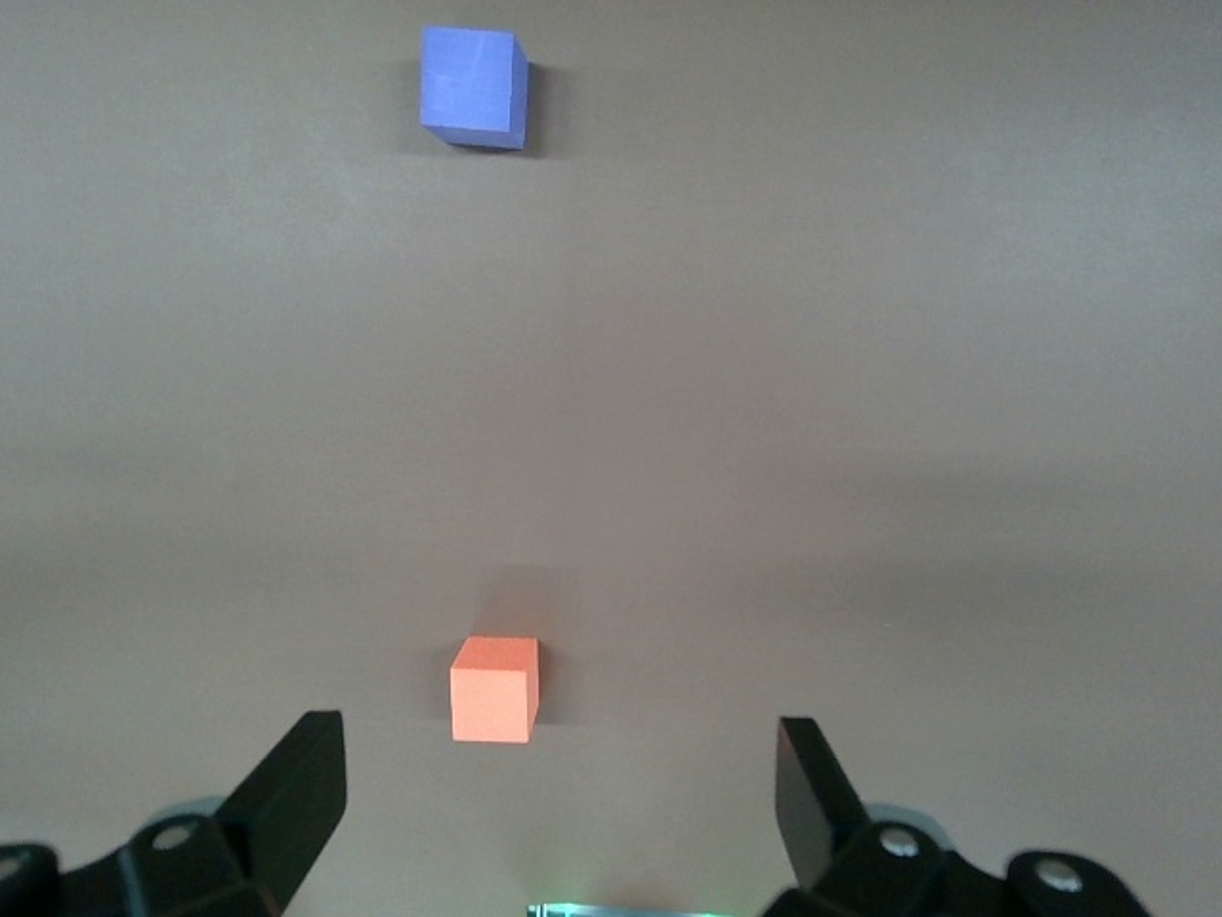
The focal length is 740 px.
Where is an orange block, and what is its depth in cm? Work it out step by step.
Position in the image: (493, 673)
Edge pixels: (494, 637), (494, 740)
Span in pixels = 740 − 637 = 103 px
Physical span ≈ 8.2 cm
Distance = focal length × physical span / span in pixels = 740 × 8.2 / 103 = 58.9 cm
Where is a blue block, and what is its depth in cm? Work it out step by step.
Position in the image: (472, 67)
Edge pixels: (420, 85), (525, 89)
Span in pixels = √((525 − 420)² + (89 − 85)²) = 105 px
Physical span ≈ 6.9 cm
Distance = focal length × physical span / span in pixels = 740 × 6.9 / 105 = 48.6 cm
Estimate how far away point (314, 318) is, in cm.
57.4
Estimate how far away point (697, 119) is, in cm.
53.2
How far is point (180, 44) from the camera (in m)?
0.533
